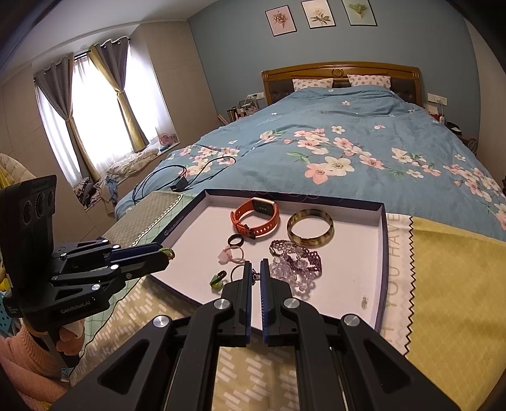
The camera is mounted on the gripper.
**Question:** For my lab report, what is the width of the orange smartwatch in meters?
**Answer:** about 0.066 m

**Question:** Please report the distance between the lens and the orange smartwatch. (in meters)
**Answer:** about 0.286 m

